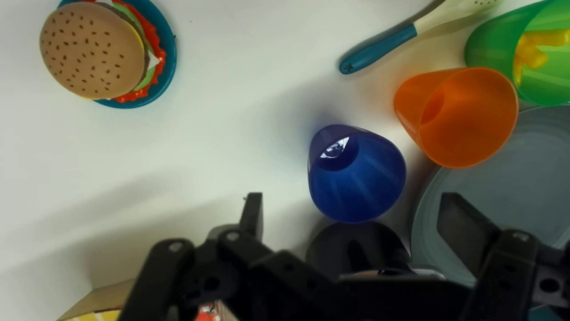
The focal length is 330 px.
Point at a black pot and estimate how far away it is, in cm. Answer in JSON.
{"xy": [356, 242], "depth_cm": 31.6}
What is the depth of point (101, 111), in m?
0.297
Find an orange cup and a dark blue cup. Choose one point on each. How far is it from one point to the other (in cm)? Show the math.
Orange cup: at (467, 118), depth ~ 29.4 cm
Dark blue cup: at (356, 178), depth ~ 31.7 cm
Gap across the image ~ 11.0 cm
Depth gap = 31.7 - 29.4 = 2.3 cm
Distance = sqrt(gap across the image**2 + depth gap**2) = sqrt(11.0**2 + 2.3**2) = 11.2 cm
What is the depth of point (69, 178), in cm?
31.8
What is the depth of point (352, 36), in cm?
29.2
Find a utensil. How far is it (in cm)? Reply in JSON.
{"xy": [378, 51], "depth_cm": 28.7}
